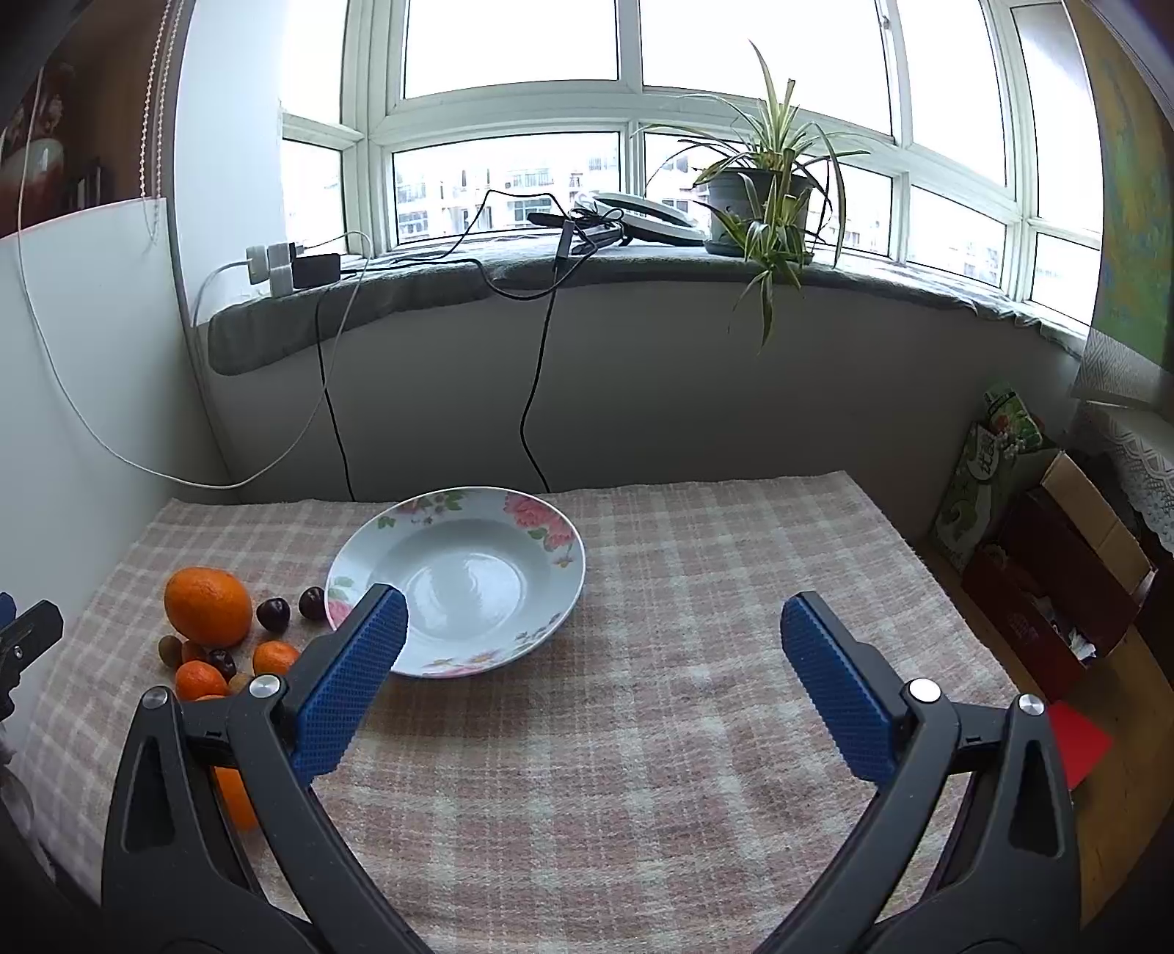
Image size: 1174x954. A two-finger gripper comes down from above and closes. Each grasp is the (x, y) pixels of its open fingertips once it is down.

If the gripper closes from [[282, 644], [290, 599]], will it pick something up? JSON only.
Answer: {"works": true}

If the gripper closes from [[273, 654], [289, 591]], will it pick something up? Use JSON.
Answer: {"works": true}

